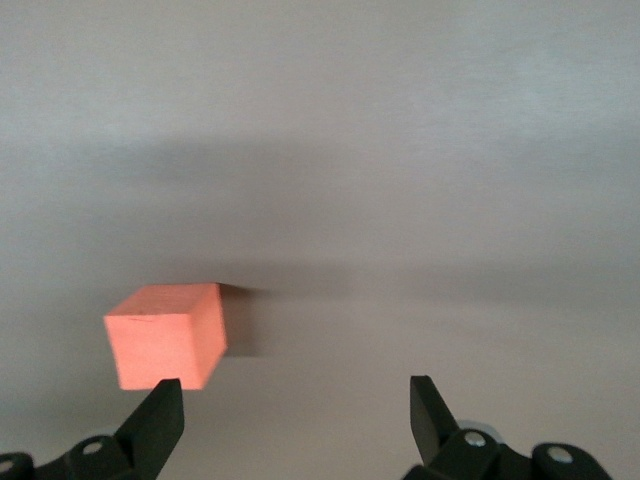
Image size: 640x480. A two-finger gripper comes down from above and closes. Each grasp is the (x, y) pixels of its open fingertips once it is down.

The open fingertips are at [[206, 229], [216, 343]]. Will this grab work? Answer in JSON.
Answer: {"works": false, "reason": "finger_hits_object"}

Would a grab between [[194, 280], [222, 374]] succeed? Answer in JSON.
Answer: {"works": true}

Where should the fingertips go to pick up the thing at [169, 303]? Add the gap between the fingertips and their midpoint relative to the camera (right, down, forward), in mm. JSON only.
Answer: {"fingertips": [[159, 272], [183, 381]], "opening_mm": 89, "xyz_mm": [-111, 65, 283]}

